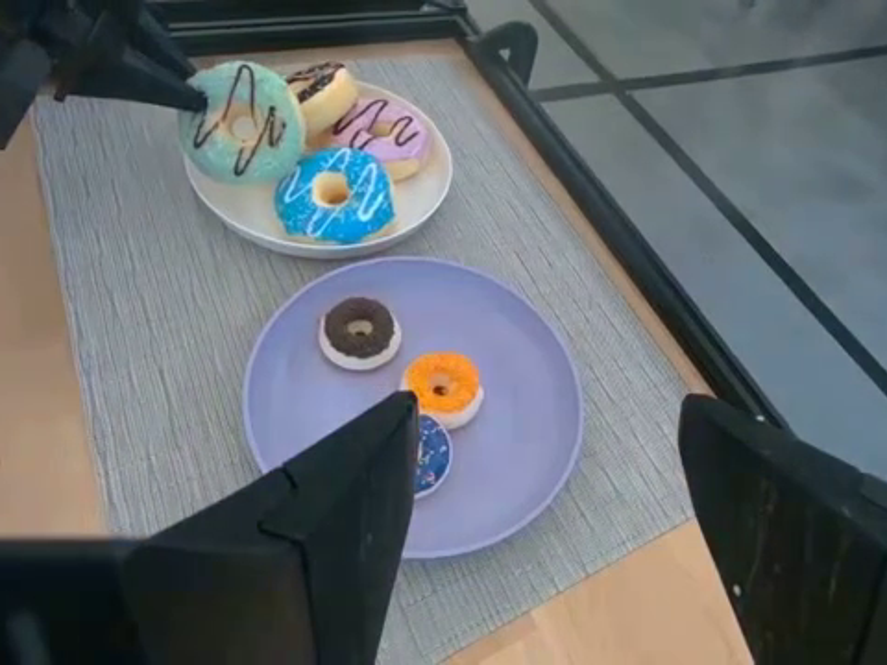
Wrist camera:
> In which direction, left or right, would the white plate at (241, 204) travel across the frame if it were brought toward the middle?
right
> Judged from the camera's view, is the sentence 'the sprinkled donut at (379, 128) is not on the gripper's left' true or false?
false
